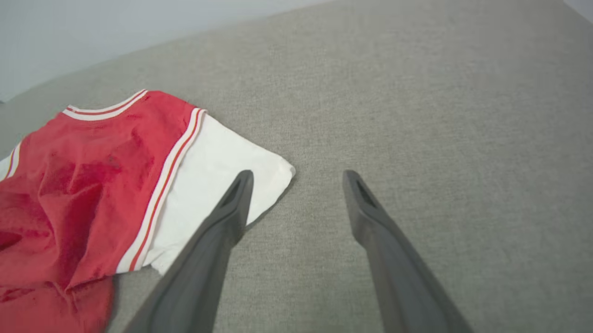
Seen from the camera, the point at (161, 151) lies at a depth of 22 centimetres.
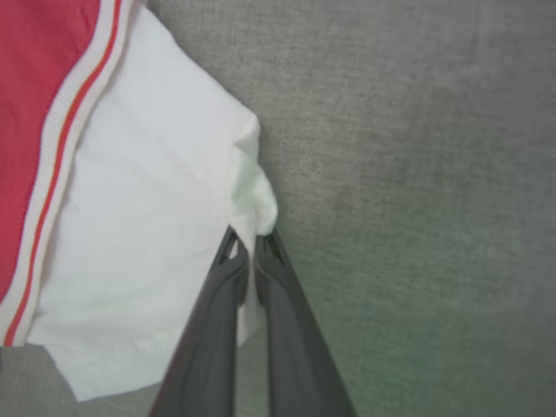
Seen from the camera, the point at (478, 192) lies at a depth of 10 centimetres.
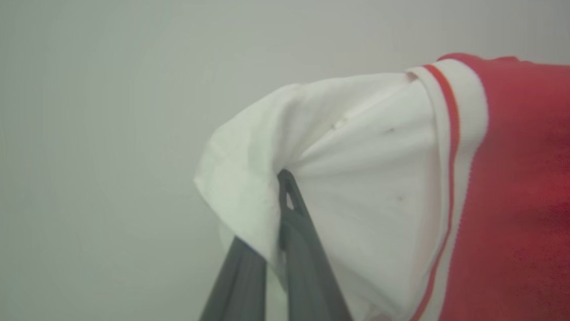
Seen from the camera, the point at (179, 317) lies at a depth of 33 centimetres.
